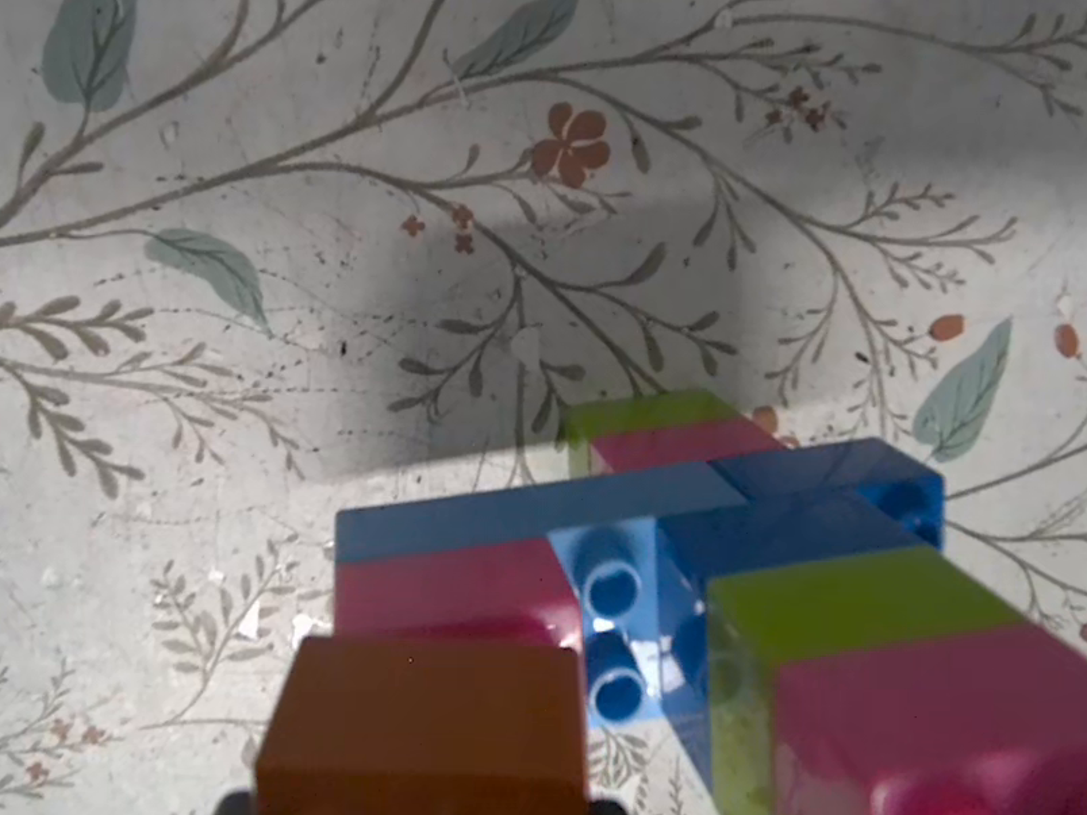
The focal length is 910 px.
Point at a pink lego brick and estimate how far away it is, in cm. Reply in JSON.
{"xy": [695, 442], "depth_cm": 16.5}
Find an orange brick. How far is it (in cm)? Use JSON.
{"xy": [425, 741], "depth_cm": 8.8}
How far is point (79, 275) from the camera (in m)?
0.171
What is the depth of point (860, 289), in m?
0.199
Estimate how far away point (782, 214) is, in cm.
19.3
